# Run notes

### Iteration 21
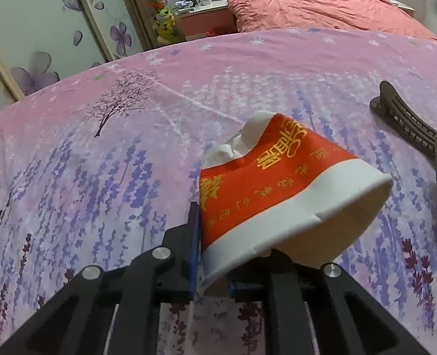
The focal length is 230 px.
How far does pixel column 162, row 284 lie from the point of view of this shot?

~6.7 centimeters

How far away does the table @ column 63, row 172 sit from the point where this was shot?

~19.7 centimeters

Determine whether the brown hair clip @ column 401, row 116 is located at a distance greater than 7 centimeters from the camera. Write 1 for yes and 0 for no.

1


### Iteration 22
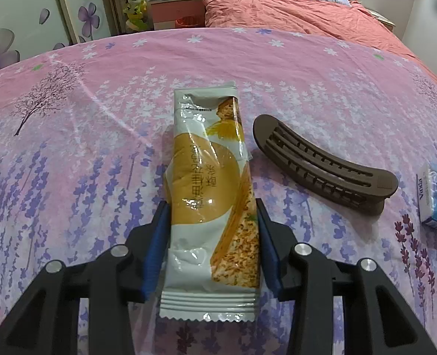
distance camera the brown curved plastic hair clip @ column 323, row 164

~13.4 centimeters

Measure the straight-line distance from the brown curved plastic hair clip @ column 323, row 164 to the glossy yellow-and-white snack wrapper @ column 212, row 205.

~7.8 centimeters

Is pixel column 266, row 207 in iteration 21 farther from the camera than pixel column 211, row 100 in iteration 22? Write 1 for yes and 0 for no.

0

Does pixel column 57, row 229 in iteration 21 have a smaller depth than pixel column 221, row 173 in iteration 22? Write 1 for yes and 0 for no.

0

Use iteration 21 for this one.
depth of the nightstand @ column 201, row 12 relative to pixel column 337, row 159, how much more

~137.9 centimeters

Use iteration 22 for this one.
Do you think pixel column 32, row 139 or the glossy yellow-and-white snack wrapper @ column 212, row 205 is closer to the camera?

The glossy yellow-and-white snack wrapper @ column 212, row 205

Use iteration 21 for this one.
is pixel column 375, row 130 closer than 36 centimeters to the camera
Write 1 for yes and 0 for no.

1

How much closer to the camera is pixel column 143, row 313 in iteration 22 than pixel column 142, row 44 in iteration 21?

169.2 centimeters

